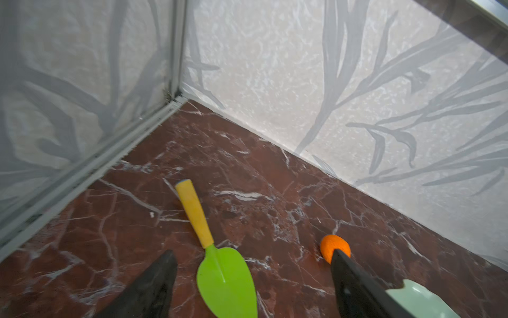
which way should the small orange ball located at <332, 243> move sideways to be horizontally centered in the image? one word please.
left
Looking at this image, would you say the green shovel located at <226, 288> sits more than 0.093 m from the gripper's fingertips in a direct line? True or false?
true
